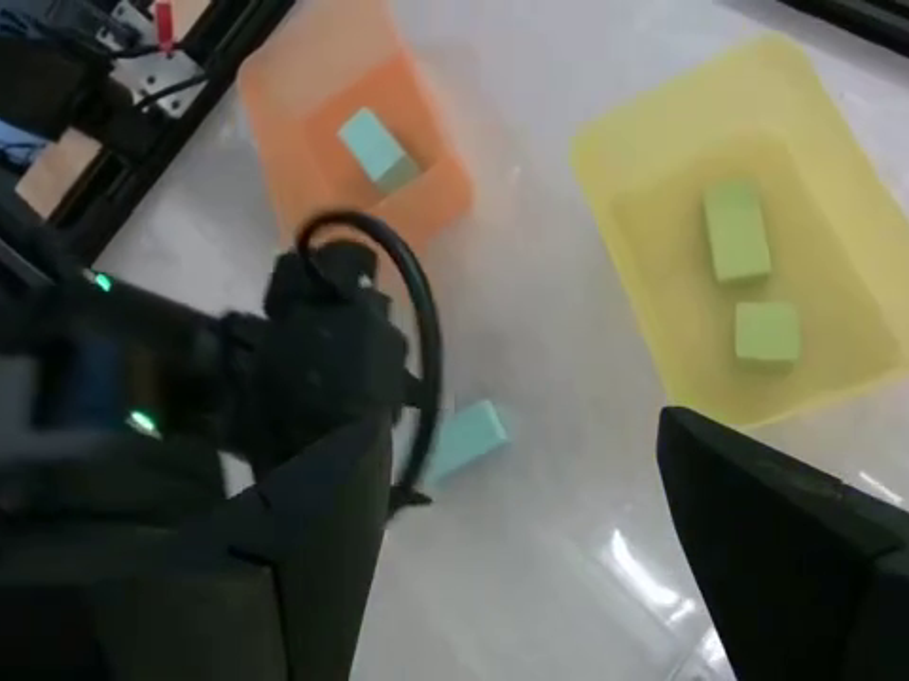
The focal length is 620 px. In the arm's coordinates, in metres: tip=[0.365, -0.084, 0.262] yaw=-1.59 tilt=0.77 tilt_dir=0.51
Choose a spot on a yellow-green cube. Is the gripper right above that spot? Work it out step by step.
Yellow-green cube: pixel (731, 197)
Going straight down, the gripper lands at: (712, 496)
Gap right in the image ~ 0.028 m
Gap up in the image ~ 0.167 m
Image right, in the arm's axes = (cos(yaw), sin(yaw)) = (cos(-1.59), sin(-1.59)) = (-0.019, -1.000)
Image up, in the arm's axes = (-sin(yaw), cos(yaw)) = (1.000, -0.019)
Move = gap right * image right + gap up * image up = 0.028 * (-0.019, -1.000) + 0.167 * (1.000, -0.019) = (0.166, -0.031) m
Goal = tip + move = (0.365, -0.084) + (0.166, -0.031) = (0.531, -0.115) m
Length of the move = sqrt(0.166**2 + (-0.031)**2) = 0.169 m
Lined up (within 0.02 m)? 0.169 >= 0.02, so no
